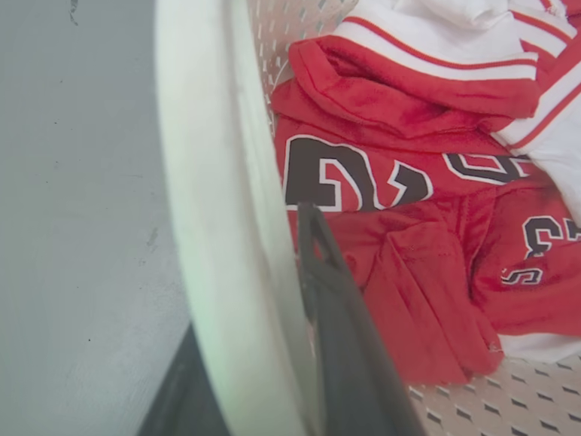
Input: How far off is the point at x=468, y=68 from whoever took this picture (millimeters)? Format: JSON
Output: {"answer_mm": 197}
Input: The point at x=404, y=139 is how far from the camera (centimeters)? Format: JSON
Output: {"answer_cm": 20.9}
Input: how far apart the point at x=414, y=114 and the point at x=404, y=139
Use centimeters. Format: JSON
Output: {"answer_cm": 1.5}
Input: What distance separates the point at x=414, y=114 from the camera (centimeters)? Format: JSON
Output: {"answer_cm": 20.5}
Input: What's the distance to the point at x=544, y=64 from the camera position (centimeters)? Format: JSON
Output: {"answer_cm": 19.8}
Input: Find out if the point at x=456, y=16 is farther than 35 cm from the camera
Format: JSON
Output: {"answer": false}
